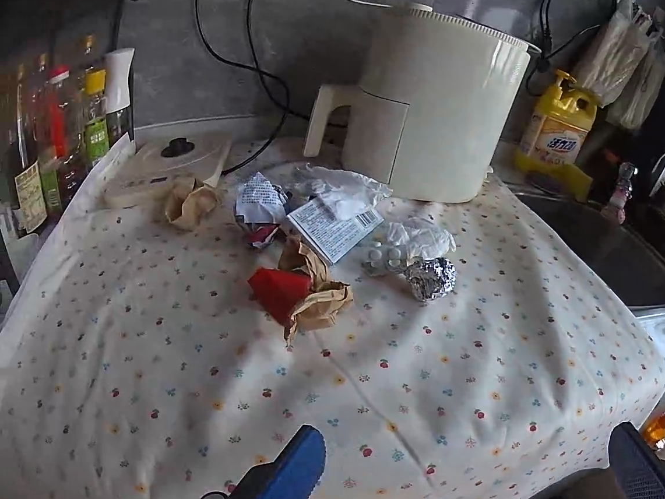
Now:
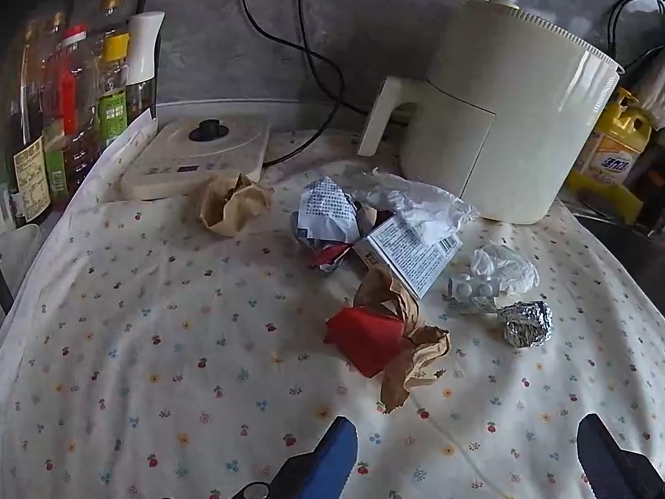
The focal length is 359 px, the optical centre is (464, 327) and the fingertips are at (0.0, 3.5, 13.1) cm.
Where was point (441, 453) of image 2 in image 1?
[333, 382]
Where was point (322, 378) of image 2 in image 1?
[245, 325]
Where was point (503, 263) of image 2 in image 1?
[417, 232]
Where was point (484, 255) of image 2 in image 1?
[399, 226]
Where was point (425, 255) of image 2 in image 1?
[342, 228]
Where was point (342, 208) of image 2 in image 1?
[270, 196]
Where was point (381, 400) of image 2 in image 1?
[285, 338]
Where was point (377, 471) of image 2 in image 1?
[277, 395]
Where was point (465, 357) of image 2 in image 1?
[371, 309]
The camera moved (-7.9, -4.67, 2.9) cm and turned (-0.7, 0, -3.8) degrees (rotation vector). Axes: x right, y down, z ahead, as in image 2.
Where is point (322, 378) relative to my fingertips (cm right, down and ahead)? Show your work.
In image 1: (245, 325)
Lens distortion: too large to triangulate
Depth: about 20.7 cm
Right of the camera: about -8.7 cm
Down from the camera: about 3.1 cm
Offset = (right, down, depth) - fingertips = (-8.7, 3.1, 20.7) - (0.0, 3.5, 13.1) = (-8.7, -0.4, 7.6) cm
Between the fingers? no
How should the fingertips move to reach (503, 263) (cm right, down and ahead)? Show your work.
In image 1: (417, 232)
Lens distortion: small
With the camera's turn undone = (417, 232) rotated by (0.7, 0, 3.8) degrees = (423, 224)
Parallax in x = 423 - 503 = -80 px
Pixels from centre = 423 - 464 = -41 px
Depth = (focal length * move right - pixels from centre * move ahead) / parallax = (359 * (-7.9) - (-41) * 2.9) / (-80) = (-2836.1 - (-118.9)) / (-80) = -2717.2 / (-80) = 34.0 cm
Right of the camera = (x - centre x) * depth / focal length = (503 - 464) * 34.0 / 359 = 3.7 cm
Down from the camera = (y - centre y) * depth / focal length = (263 - 327) * 34.0 / 359 = -6.1 cm
Offset = (right, down, depth) - fingertips = (3.7, -6.1, 34.0) - (0.0, 3.5, 13.1) = (3.7, -9.6, 20.9) cm
Between the fingers? no
